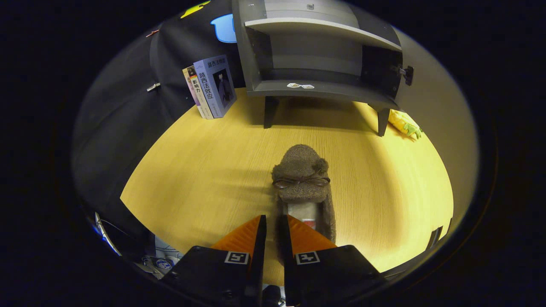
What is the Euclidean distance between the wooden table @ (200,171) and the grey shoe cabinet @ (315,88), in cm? about 32.5 centimeters
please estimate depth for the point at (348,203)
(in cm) about 21.1 centimeters
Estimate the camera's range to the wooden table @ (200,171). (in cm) about 28.2 centimeters
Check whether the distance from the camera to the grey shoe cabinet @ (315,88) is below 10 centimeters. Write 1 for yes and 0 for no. 0
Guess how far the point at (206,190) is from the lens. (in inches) about 9.9 inches
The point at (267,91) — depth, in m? about 0.254 meters
